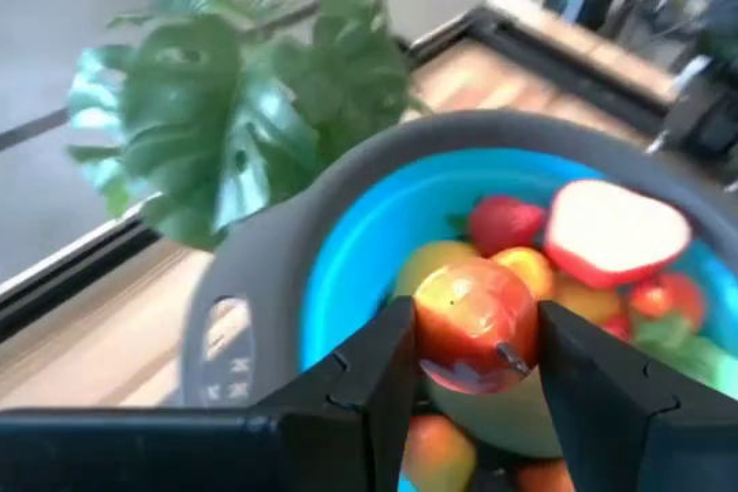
**I'm about to grab the cream-faced apple slice. How wide is it (centimetres)?**
5.1 centimeters.

**How far does the cream-faced apple slice lie from the point of view of this shot (centimetres)?**
18.7 centimeters.

